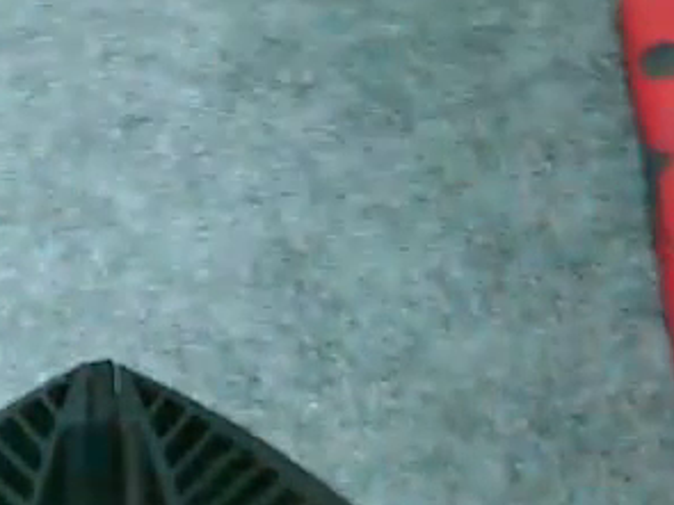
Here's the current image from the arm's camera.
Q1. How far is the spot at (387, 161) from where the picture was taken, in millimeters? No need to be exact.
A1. 262

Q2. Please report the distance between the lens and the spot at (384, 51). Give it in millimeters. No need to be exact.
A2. 261

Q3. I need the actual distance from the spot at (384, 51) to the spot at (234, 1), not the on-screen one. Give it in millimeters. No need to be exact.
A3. 40

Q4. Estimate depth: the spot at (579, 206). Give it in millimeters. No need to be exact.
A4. 266

